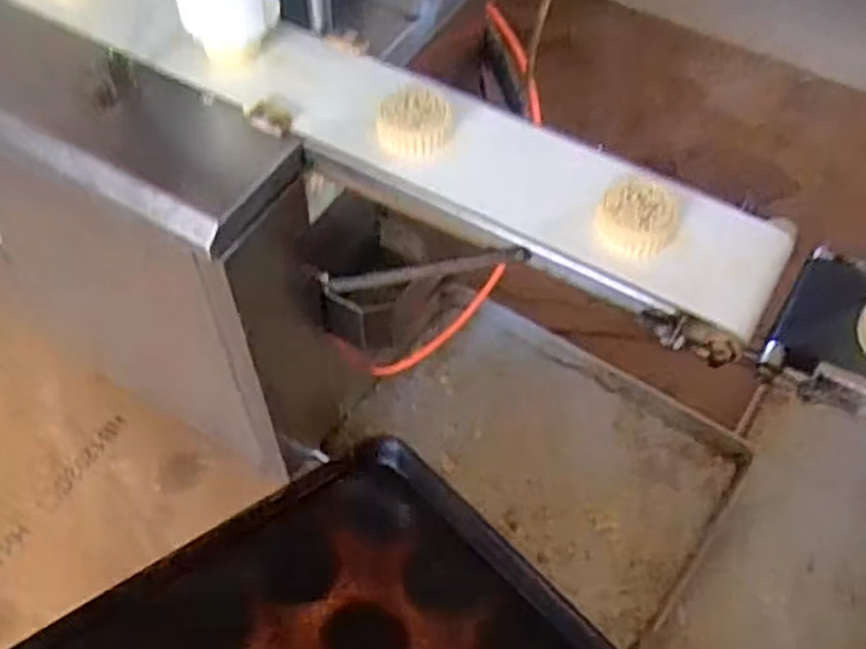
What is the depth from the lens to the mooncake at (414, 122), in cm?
81.6
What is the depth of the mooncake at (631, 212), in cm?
75.0
